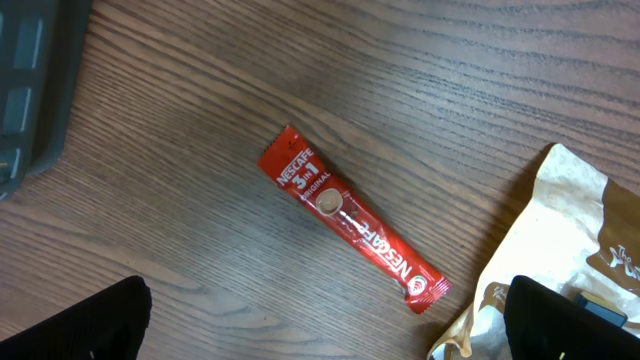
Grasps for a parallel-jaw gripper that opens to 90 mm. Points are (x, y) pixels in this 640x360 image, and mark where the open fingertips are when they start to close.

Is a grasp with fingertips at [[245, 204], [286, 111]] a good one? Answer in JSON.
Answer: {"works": false, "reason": "slips"}

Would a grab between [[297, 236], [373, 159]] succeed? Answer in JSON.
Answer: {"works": true}

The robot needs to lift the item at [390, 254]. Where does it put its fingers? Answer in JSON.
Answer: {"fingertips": [[316, 252], [392, 178]]}

